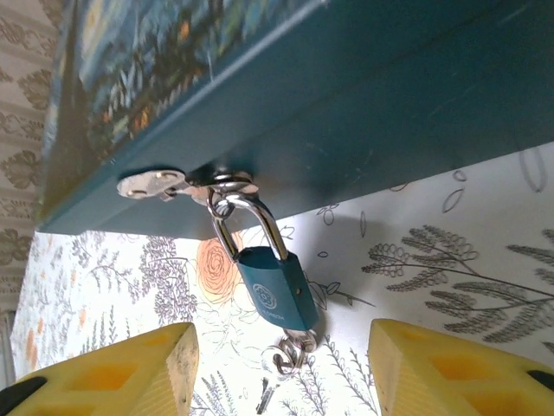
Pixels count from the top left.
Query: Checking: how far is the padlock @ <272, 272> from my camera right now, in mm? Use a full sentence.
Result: Looking through the camera, the padlock @ <272, 272> is about 100 millimetres away.
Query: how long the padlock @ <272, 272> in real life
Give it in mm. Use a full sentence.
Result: Measured along its longest side, the padlock @ <272, 272> is about 48 millimetres.
